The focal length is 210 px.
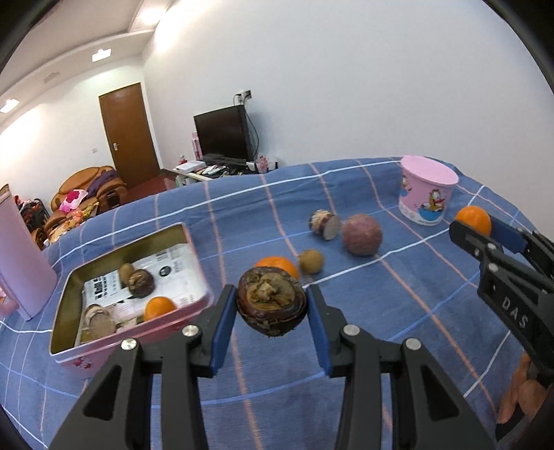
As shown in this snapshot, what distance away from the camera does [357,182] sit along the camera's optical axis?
327 millimetres

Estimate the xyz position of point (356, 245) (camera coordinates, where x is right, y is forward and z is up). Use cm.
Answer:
(9.5, 22.4, -0.9)

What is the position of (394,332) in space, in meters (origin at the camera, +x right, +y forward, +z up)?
(0.109, 0.150, -0.084)

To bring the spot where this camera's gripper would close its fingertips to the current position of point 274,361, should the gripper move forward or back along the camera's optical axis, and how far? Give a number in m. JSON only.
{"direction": "forward", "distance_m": 0.019}

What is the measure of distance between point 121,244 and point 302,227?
0.289 metres

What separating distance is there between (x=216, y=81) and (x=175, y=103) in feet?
3.800

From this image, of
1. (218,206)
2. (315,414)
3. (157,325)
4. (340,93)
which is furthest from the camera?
(340,93)

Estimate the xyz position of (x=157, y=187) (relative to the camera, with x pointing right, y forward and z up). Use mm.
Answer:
(-1942, 3188, 849)

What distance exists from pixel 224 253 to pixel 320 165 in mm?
217

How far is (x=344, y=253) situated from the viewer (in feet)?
0.804

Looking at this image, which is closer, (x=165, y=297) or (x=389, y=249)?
(x=165, y=297)

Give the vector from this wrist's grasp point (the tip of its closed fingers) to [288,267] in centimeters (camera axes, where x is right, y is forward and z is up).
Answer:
(1.6, 6.5, 0.6)

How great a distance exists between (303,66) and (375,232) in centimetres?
123.5

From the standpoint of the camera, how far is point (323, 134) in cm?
111.2

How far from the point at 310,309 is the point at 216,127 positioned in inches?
71.24

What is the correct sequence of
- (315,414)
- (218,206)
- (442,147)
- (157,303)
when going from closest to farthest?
1. (315,414)
2. (157,303)
3. (218,206)
4. (442,147)

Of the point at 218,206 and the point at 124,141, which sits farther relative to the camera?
the point at 124,141

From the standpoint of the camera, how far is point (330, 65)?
82.5 centimetres

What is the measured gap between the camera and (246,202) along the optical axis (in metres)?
0.310

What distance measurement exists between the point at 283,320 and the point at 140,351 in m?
0.069

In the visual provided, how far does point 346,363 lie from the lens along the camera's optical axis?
6.3 cm

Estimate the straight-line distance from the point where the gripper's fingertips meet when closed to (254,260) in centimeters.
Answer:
13.0

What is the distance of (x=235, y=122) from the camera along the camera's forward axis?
137.9cm

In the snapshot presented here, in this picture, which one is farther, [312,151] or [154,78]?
[154,78]

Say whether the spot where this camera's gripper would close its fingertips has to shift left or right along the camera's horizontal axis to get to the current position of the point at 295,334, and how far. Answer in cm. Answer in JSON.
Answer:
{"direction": "right", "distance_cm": 2.2}

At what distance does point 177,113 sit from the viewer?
2.318m

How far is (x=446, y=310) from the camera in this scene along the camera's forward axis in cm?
14.8
